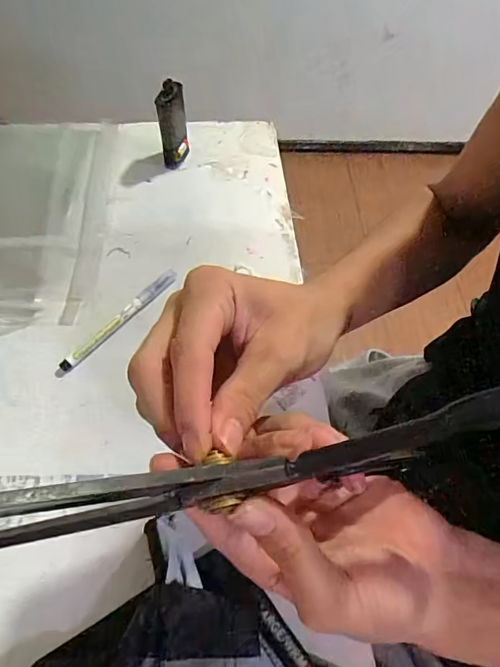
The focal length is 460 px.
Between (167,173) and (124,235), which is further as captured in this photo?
(167,173)

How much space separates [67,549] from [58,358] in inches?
6.32

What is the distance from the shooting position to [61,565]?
0.346 m

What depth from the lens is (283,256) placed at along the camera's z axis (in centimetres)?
49.5

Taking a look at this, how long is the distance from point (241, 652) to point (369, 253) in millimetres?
264

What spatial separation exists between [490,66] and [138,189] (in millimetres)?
371

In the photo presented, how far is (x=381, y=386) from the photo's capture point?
474 mm

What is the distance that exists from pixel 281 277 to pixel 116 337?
0.575 ft

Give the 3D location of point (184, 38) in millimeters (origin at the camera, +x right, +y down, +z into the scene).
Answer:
(-59, -266, 415)

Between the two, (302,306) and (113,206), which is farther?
(113,206)

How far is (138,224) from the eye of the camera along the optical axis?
1.663 feet

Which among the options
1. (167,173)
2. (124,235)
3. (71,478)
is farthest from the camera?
(167,173)

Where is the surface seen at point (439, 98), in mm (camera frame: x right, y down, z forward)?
(182, -226, 436)

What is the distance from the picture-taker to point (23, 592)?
337 mm

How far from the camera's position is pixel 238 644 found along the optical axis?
289mm

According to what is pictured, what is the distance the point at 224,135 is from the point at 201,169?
6.4 centimetres

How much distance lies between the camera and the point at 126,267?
0.482 meters

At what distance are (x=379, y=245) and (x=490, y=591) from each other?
0.211m

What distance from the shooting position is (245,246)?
499 mm

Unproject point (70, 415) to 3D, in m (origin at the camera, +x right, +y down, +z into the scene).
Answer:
(-0.153, 0.069, 0.400)

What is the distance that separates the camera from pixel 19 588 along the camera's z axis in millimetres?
338

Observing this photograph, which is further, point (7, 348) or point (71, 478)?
point (7, 348)

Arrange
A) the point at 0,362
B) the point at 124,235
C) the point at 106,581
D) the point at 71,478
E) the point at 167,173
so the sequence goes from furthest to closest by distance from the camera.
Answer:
the point at 167,173 → the point at 124,235 → the point at 0,362 → the point at 71,478 → the point at 106,581
